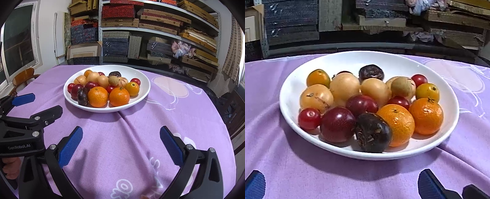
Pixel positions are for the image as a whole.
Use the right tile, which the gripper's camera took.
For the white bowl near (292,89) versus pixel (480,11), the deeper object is pixel (480,11).
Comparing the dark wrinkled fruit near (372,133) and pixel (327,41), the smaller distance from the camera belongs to the dark wrinkled fruit near (372,133).
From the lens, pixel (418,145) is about 21.5 cm away.
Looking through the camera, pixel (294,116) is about 22.5 cm away.
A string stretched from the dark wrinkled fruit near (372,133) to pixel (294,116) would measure 10.8 cm.
